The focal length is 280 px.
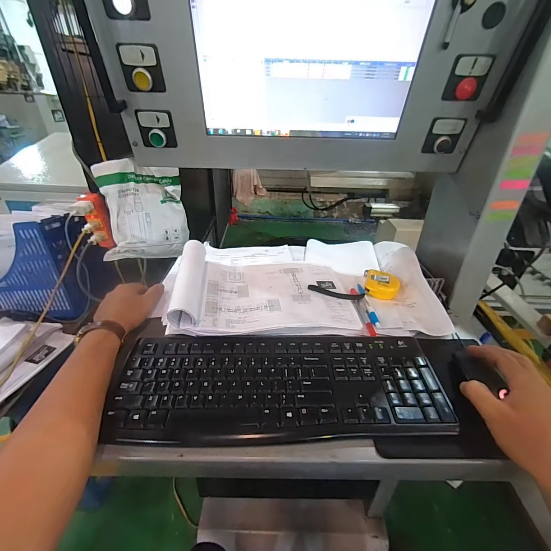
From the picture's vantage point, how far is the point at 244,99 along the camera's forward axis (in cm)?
46.2

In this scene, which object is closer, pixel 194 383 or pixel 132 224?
pixel 194 383

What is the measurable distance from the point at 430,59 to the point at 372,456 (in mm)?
566

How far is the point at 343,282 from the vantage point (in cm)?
58.2

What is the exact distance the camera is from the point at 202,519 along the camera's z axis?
100.8cm

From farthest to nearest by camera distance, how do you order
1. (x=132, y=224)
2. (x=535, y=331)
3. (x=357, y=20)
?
1. (x=535, y=331)
2. (x=132, y=224)
3. (x=357, y=20)

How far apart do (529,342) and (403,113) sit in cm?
107.9

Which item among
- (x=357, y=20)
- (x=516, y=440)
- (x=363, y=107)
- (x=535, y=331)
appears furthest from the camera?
(x=535, y=331)

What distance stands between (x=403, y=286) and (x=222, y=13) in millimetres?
547

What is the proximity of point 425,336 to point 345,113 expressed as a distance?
0.41m

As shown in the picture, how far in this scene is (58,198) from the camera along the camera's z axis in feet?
5.76

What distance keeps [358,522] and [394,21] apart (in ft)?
4.55

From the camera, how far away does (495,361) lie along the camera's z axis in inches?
14.02

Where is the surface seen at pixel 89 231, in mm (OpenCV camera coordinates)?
(-530, -124, 789)

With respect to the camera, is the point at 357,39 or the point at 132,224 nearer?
the point at 357,39

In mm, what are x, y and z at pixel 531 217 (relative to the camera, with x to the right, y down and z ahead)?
(467, -106, 503)

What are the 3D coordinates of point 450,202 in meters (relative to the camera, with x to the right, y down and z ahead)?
(0.354, -0.148, 0.559)

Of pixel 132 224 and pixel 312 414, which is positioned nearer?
pixel 312 414

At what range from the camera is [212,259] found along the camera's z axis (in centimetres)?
62.5

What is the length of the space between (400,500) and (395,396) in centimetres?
111.8

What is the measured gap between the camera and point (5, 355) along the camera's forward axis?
2.280 feet

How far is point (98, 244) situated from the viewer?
0.82 meters

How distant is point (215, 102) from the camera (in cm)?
46.2
